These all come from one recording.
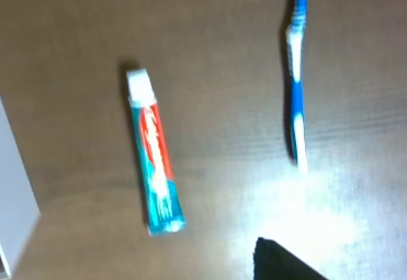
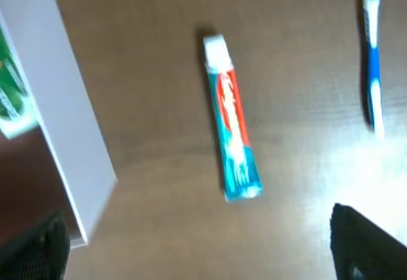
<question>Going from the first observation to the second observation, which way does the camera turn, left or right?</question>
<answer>left</answer>
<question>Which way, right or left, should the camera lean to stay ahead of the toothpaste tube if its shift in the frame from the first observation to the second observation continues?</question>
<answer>right</answer>
